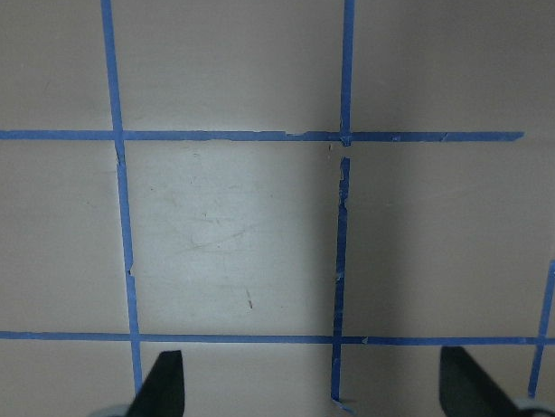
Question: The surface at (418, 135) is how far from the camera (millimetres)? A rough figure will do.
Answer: 441 mm

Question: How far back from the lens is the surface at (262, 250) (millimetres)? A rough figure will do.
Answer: 474 mm

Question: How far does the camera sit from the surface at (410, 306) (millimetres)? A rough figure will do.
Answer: 489 mm

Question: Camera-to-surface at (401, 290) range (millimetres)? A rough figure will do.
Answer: 484 mm

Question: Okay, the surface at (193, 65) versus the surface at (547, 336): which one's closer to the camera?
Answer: the surface at (193, 65)

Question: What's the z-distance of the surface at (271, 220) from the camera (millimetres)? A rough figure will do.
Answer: 465 mm

